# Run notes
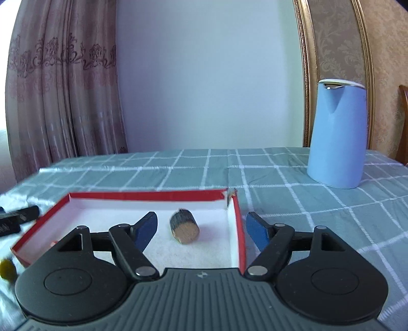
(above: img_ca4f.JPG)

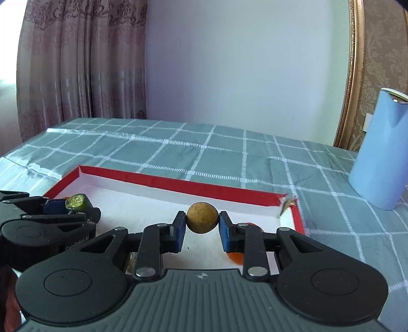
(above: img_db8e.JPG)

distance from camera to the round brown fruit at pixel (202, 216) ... 12.7 centimeters
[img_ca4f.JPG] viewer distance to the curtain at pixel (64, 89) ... 82.3 centimeters
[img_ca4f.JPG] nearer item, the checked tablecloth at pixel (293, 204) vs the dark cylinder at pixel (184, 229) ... The dark cylinder
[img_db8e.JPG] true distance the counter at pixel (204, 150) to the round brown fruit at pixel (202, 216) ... 29.3 centimeters
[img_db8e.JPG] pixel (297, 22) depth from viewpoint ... 65.2 centimeters
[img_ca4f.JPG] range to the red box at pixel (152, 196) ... 30.9 centimeters
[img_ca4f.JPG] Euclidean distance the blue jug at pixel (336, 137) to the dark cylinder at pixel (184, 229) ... 34.5 centimeters
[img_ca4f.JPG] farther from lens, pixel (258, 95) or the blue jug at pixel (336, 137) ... Pixel (258, 95)
